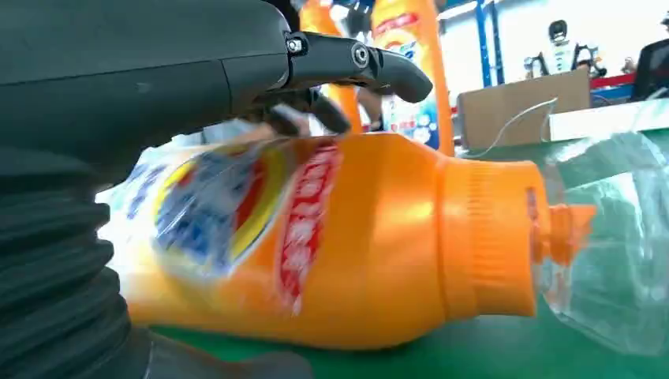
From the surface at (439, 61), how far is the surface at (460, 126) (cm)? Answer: 26.2 cm
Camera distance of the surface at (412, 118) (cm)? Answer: 40.8 cm
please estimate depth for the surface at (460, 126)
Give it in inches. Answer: 25.5 in
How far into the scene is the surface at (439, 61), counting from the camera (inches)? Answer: 16.2 in
